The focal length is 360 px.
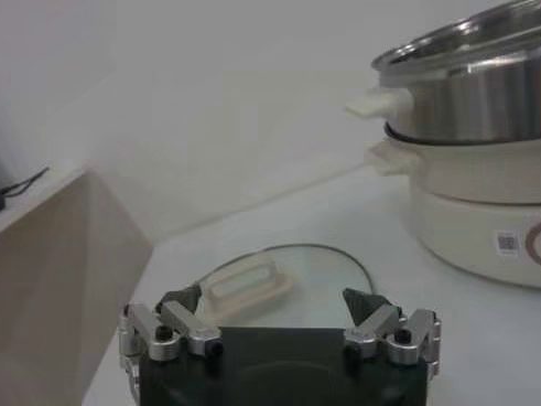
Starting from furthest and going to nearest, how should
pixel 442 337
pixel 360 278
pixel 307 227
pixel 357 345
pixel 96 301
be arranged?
pixel 96 301, pixel 307 227, pixel 360 278, pixel 442 337, pixel 357 345

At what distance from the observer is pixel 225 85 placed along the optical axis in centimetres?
65.2

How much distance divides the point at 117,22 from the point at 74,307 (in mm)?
602

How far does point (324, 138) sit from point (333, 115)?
1.81 inches

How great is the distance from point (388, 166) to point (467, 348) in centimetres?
17.1

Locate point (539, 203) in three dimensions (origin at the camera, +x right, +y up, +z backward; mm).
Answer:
(208, 0, -285)

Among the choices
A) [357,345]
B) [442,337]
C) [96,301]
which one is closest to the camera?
[357,345]

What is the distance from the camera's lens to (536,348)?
11.10 inches

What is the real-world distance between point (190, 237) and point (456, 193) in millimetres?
503

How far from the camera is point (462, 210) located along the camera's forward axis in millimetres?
329

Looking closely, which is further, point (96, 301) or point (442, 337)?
point (96, 301)

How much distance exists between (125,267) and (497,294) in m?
0.685

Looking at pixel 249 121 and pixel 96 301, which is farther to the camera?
pixel 96 301

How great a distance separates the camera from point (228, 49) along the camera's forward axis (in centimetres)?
63.0

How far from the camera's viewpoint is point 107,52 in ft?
2.029

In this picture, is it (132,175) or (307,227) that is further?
(132,175)

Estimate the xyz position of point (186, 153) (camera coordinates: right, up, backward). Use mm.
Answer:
(-162, 94, -694)

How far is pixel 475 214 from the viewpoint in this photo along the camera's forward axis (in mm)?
319

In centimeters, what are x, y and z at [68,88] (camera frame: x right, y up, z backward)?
(-36.3, 20.4, -63.5)

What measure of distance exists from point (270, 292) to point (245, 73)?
1.364 feet

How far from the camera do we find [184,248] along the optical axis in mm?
668

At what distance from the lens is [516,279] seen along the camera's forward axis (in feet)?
1.060

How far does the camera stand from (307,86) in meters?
0.663
